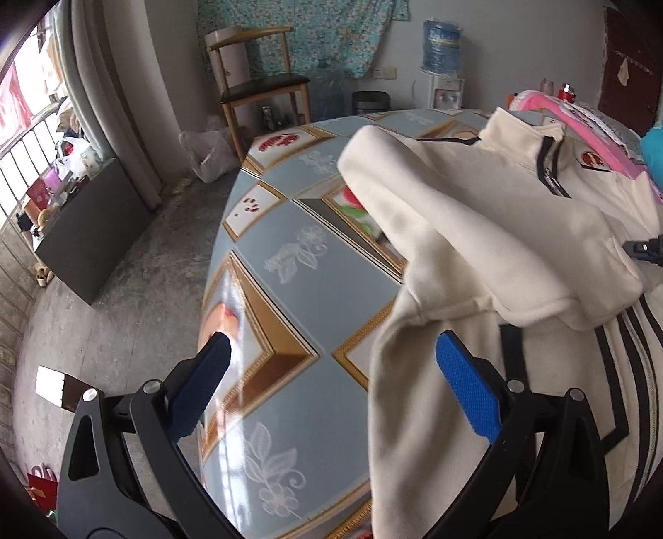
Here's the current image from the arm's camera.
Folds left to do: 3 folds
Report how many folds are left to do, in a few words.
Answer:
3 folds left
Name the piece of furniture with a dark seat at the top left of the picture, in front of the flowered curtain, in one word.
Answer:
Chair
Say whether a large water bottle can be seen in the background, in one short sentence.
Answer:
Yes, a large blue water bottle is in the background.
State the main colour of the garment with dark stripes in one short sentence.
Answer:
The garment is mainly cream.
How far back from the lens is the tiled table at [298, 290] in mm? No need to be exact. Say it as you would aloud.
Answer:
one hundred seventy-six millimetres
